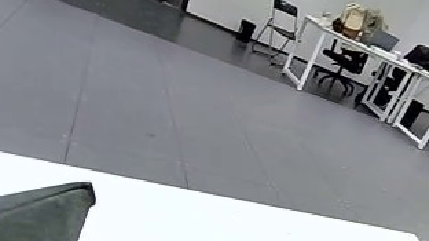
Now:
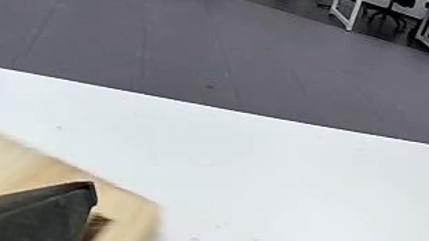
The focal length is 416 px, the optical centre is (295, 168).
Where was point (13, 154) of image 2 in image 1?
out of view
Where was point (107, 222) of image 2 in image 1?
out of view
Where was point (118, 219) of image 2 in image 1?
out of view
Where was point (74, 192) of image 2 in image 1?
on the gripper
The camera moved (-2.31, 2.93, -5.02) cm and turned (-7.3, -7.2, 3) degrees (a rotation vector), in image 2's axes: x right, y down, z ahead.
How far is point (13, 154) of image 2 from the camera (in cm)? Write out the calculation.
Match in image 1: out of view, so can't triangulate
Depth by eye ~ 31.1 cm
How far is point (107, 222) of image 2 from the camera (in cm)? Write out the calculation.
Match in image 1: out of view, so can't triangulate
Depth by eye ~ 28.6 cm
